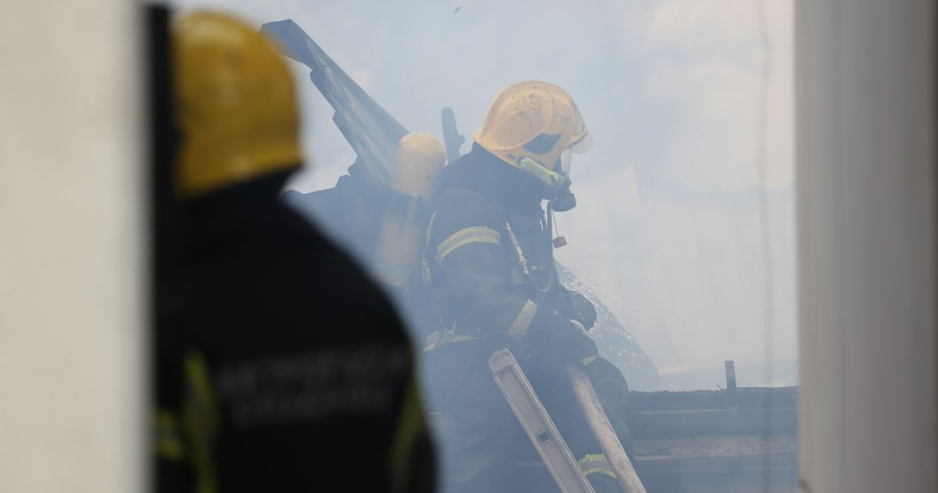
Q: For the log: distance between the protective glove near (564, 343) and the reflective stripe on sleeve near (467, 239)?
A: about 0.37 m
